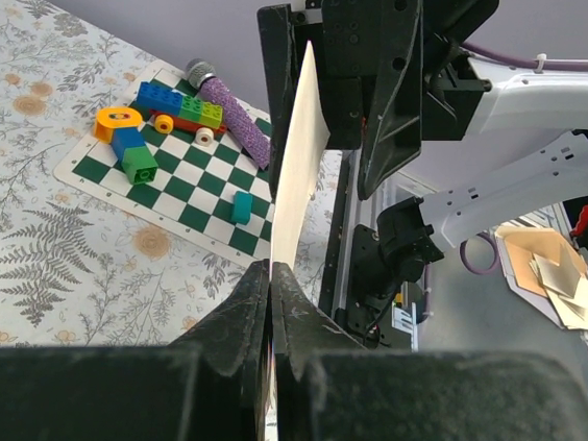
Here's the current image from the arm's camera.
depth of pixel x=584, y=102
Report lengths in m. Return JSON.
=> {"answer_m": 0.41}
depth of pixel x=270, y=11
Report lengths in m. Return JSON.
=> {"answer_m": 0.28}
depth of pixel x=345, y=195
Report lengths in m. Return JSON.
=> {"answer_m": 0.79}
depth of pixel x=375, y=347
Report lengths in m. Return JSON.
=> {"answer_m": 0.61}
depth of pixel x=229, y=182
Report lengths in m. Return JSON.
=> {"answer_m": 0.68}
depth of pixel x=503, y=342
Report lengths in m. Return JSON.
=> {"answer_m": 0.74}
